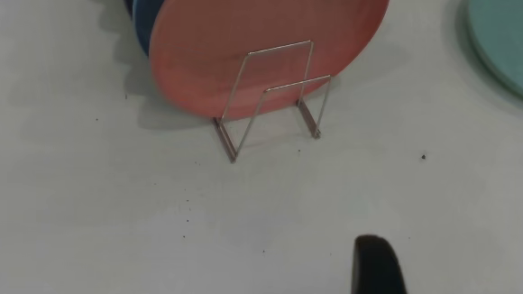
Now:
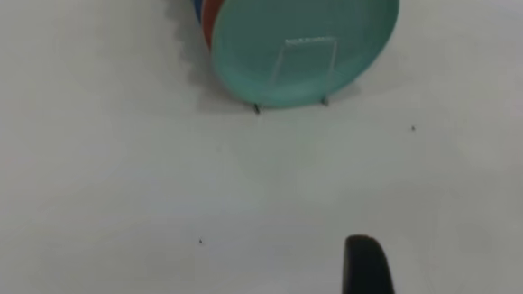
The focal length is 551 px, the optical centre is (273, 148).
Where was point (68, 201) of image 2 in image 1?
out of view
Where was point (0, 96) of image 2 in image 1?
out of view
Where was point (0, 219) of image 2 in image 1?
out of view
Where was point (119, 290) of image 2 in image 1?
out of view
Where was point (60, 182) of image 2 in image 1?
out of view
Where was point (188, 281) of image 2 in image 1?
out of view
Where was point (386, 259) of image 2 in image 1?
on the gripper
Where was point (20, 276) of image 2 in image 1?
out of view
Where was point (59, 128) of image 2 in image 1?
out of view
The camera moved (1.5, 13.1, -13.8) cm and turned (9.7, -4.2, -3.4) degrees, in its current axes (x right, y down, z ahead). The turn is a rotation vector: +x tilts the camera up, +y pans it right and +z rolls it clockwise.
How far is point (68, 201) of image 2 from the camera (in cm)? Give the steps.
Same point in image 1: out of view, so can't triangulate
Depth ≈ 52.1 cm
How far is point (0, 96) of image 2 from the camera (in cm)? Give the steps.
Same point in image 1: out of view, so can't triangulate
Depth ≈ 57.9 cm
